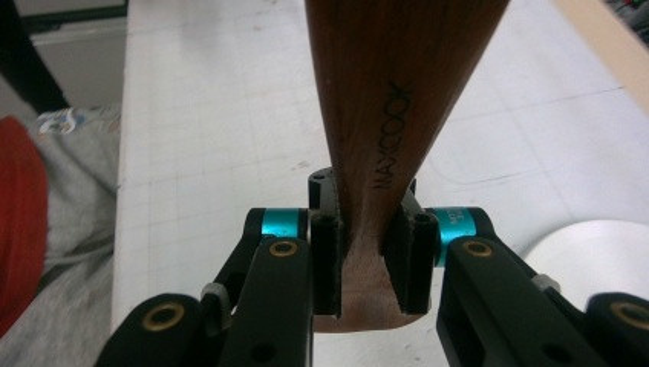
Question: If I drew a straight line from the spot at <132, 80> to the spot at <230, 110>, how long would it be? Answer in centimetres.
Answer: 11.6

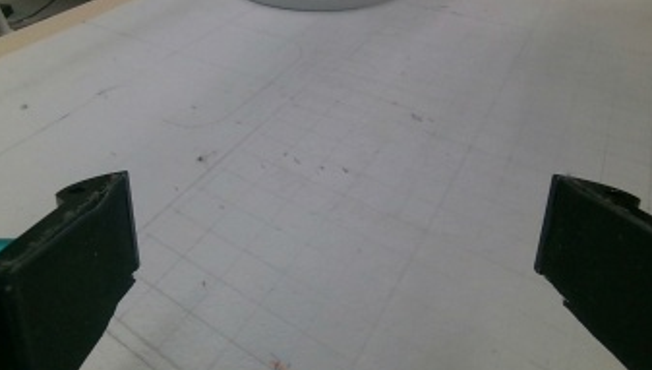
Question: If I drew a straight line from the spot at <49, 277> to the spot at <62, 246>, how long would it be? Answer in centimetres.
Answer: 0.5

